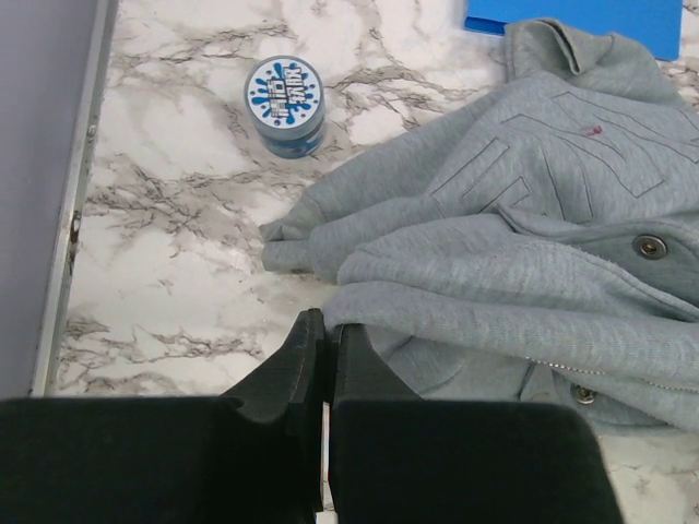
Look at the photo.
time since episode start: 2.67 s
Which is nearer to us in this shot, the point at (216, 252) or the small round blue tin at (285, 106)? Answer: the small round blue tin at (285, 106)
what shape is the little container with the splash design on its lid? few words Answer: a short cylinder
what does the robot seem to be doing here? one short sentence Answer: It seems to be gripping and handling a piece of clothing, maybe to fold or move it.
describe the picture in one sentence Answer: A dark gripper is at a crumpled grey garment with metal snaps on a marble-patterned surface, with a small round container and a flat blue object nearby.
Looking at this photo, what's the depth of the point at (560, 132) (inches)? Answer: 12.0 inches
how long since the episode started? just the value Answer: 2.67 s
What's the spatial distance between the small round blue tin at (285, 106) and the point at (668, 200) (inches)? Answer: 11.2 inches
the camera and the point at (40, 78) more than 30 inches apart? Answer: no
